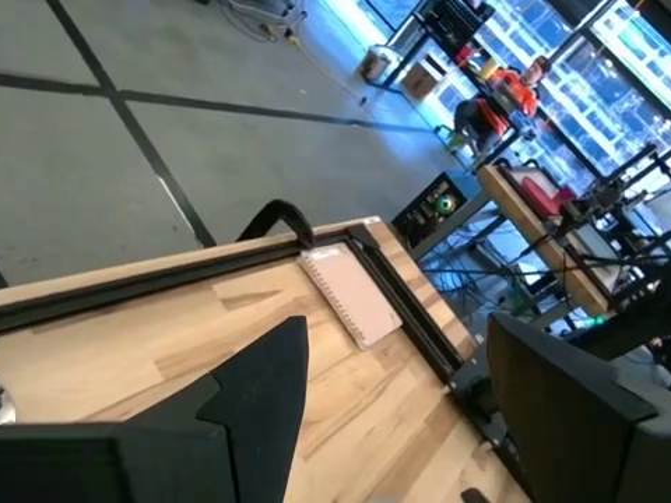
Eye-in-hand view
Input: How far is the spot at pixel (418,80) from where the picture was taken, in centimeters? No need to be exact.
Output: 505 cm
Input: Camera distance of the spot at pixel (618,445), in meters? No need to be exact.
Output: 0.06 m
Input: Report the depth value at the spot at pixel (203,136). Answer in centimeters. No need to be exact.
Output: 240 cm
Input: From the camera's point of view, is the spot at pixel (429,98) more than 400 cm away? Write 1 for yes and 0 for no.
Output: 1
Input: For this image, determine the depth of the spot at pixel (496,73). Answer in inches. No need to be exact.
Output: 171 in
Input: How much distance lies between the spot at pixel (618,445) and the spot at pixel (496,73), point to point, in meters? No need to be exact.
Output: 4.88 m
